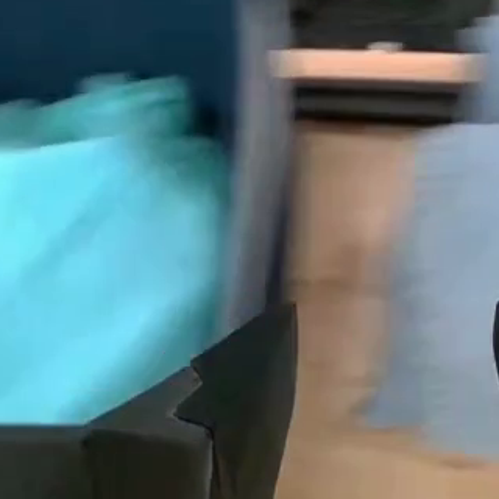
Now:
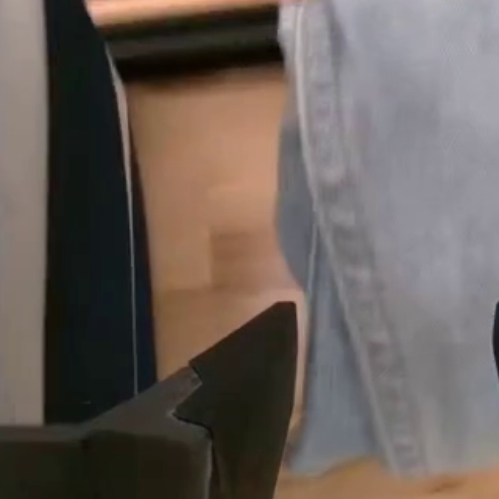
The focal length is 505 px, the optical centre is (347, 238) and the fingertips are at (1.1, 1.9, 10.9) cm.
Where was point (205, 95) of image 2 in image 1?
[355, 141]
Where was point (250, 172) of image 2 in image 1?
[381, 205]
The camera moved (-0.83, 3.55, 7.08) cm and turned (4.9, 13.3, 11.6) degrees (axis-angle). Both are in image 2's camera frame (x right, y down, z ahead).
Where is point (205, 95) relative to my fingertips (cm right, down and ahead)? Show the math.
Match in image 1: (355, 141)
Lens distortion: small
Without the rotation = (355, 141) rotated by (-4.9, -13.3, -11.6) degrees = (222, 195)
Shift in y = 195 − 95 = 100 px
Pixels from centre = 195 − 238 = -43 px
Depth = (focal length × move down − pixels from centre × move ahead) ÷ shift = (505 × 3.55 − (-43) × 7.08) ÷ 100 = (1792.75 − (-304.44)) ÷ 100 = 2097.19 ÷ 100 = 21.0 cm
Right of the camera = (x − centre x) × depth ÷ focal length = (205 − 347) × 21.0 ÷ 505 = -5.9 cm
Down from the camera = (y − centre y) × depth ÷ focal length = (95 − 238) × 21.0 ÷ 505 = -5.9 cm
Offset = (right, down, depth) − fingertips = (-5.9, -5.9, 21.0) − (1.1, 1.9, 10.9) = (-7.0, -7.8, 10.1) cm
Is that point where the fingertips would close? no
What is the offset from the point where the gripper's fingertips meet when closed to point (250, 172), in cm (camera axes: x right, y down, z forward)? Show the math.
Match in image 1: (381, 205)
Lens distortion: small
Without the rotation = (381, 205) rotated by (-4.9, -13.3, -11.6) degrees = (261, 254)
Shift in y = 254 − 172 = 82 px
Pixels from centre = 254 − 238 = 16 px
Depth = (focal length × move down − pixels from centre × move ahead) ÷ shift = (505 × 3.55 − 16 × 7.08) ÷ 82 = (1792.75 − 113.28) ÷ 82 = 1679.47 ÷ 82 = 20.5 cm
Right of the camera = (x − centre x) × depth ÷ focal length = (250 − 347) × 20.5 ÷ 505 = -3.9 cm
Down from the camera = (y − centre y) × depth ÷ focal length = (172 − 238) × 20.5 ÷ 505 = -2.7 cm
Offset = (right, down, depth) − fingertips = (-3.9, -2.7, 20.5) − (1.1, 1.9, 10.9) = (-5.0, -4.6, 9.6) cm
Is that point where the fingertips would close? no
